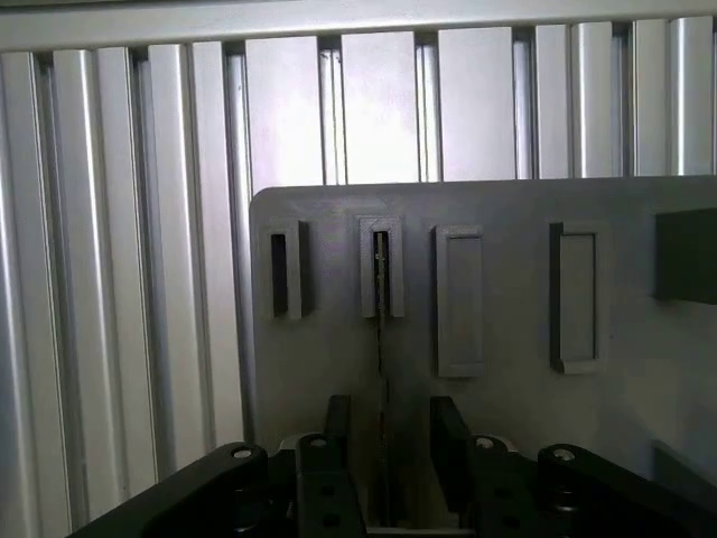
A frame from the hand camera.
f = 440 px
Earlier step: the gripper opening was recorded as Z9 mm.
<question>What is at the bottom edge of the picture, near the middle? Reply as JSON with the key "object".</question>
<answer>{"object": "black two-fingered gripper"}</answer>
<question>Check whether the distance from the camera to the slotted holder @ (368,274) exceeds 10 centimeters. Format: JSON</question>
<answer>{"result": true}</answer>
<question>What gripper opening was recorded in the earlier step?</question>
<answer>Z9 mm</answer>
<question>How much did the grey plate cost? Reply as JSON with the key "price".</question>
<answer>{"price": "can't tell from the photo"}</answer>
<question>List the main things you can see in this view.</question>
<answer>Grey plate with raised rectangular frames, ridged silver metal surface, black gripper fingers</answer>
